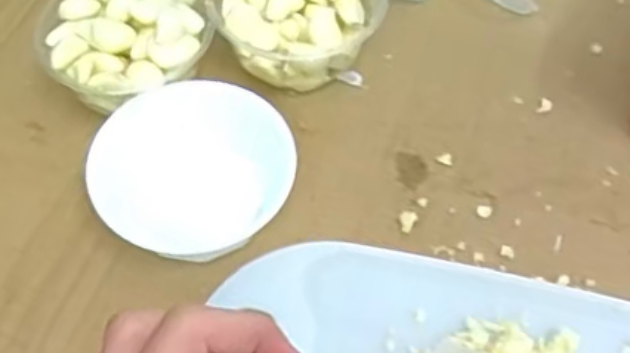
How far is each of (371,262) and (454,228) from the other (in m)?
0.055

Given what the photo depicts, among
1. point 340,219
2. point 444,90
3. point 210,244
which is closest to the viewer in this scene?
point 210,244

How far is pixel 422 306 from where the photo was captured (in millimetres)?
439

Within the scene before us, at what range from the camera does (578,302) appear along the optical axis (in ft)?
1.472

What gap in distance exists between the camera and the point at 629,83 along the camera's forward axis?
0.532 meters

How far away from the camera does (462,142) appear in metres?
0.509

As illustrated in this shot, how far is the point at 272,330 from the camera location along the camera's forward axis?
0.290 metres

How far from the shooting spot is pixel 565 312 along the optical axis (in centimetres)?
44.3

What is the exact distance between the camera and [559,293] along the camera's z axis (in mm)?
452

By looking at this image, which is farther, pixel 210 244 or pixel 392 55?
pixel 392 55

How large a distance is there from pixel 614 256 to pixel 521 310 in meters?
0.067

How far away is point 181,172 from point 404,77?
0.574ft

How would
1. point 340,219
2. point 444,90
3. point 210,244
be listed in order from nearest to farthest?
1. point 210,244
2. point 340,219
3. point 444,90

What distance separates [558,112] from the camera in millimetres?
522

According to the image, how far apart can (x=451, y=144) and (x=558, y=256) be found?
9.0 centimetres

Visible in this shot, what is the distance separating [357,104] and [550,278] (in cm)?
15.6

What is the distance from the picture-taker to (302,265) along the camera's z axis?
1.488 feet

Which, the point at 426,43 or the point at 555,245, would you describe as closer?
the point at 555,245

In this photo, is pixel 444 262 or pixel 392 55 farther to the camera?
pixel 392 55

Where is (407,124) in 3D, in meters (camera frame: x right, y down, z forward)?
(0.057, -0.032, 0.518)

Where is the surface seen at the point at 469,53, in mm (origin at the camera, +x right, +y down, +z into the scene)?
(101, -81, 551)

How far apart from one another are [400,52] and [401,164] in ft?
0.299

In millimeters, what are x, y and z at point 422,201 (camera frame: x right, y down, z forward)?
(61, 14, 485)
